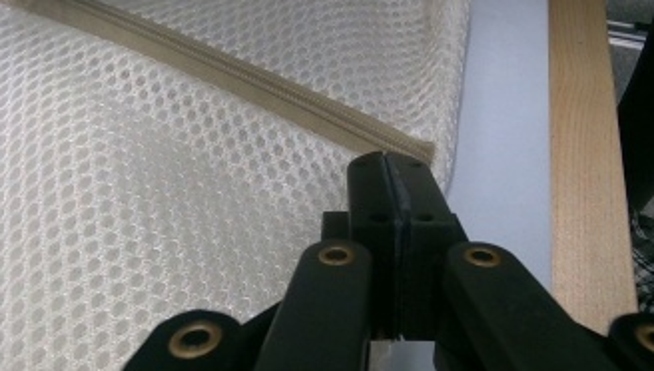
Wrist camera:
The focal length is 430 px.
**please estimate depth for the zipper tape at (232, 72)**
0.128 m

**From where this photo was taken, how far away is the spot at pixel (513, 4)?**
0.158 m

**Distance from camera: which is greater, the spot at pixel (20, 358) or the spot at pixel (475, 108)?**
The spot at pixel (475, 108)

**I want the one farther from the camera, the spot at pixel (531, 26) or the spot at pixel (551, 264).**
The spot at pixel (531, 26)

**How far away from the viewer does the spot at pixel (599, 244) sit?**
0.129 m

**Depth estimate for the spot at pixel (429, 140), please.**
0.115 m

